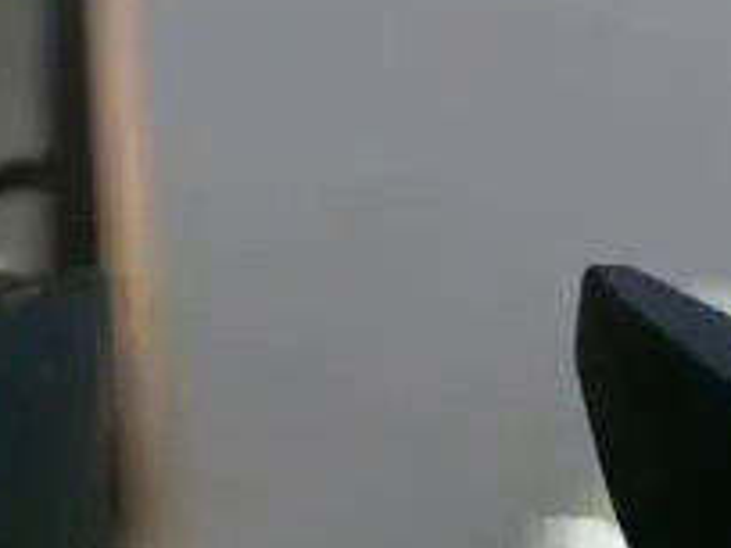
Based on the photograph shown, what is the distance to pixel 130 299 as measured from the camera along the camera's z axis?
0.933 feet

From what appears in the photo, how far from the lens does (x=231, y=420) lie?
0.842ft

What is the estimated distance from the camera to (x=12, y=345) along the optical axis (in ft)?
0.280

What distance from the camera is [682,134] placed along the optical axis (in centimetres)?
27.6

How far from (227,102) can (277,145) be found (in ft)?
0.081

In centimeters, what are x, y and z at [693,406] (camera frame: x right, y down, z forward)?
(2.4, 1.0, 9.1)

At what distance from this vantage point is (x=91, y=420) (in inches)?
3.55

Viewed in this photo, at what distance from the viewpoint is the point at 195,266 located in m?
0.286

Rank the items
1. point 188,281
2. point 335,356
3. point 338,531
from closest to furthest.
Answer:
point 338,531 → point 335,356 → point 188,281

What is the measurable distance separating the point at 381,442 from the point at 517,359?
0.033 m

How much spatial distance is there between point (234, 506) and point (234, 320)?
0.155ft

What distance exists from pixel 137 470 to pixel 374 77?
4.83 inches

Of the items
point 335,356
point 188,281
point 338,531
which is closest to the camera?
point 338,531

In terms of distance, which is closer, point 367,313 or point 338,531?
point 338,531

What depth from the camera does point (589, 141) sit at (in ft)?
0.921

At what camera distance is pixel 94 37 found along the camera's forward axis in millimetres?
350

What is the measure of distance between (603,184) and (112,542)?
134mm

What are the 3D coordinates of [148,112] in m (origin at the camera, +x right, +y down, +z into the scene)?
(-0.062, -0.046, 0.324)

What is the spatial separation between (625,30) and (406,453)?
128 mm

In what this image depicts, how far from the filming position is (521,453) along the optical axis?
0.237 m

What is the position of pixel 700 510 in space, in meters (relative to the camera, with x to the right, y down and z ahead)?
(0.025, 0.017, 0.091)

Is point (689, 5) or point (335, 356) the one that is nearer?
point (335, 356)
